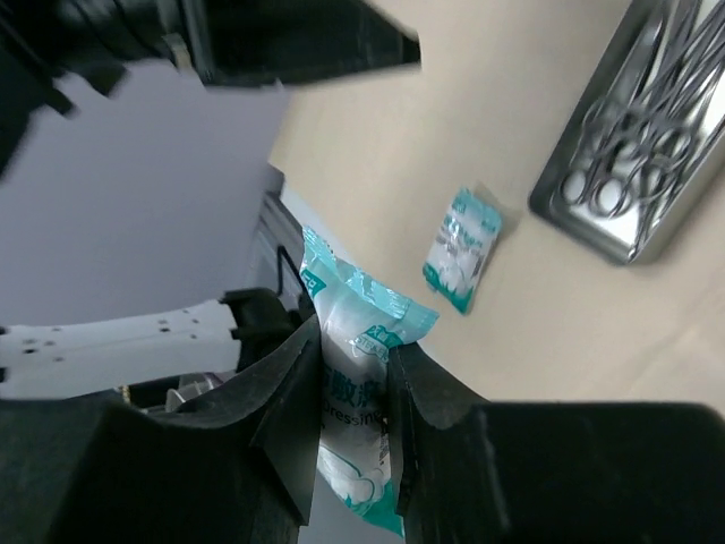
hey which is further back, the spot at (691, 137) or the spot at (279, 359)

The spot at (691, 137)

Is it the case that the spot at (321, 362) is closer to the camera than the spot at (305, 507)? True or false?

False

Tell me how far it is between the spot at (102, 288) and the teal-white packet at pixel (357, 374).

70.8 centimetres

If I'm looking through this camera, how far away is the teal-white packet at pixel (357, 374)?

12.2 centimetres

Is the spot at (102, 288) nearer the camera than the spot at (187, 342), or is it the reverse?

The spot at (187, 342)

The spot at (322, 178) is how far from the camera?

59.6 centimetres

